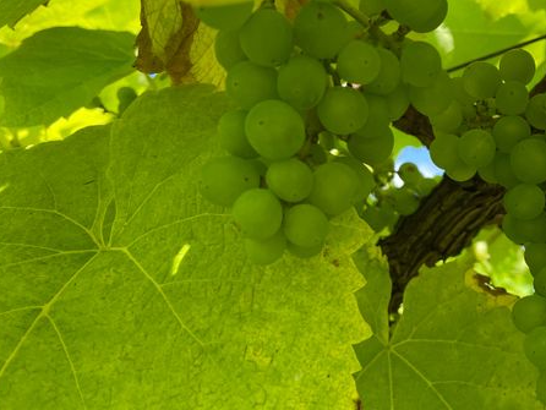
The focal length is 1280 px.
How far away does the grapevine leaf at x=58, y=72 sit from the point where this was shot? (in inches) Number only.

24.2

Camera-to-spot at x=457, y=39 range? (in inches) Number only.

27.6

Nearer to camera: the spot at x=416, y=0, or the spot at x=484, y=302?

spot at x=416, y=0

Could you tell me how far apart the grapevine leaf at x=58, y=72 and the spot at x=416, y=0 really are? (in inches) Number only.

13.6

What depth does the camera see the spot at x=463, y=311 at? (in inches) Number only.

18.6

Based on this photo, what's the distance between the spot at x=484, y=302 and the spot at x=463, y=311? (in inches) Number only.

0.3

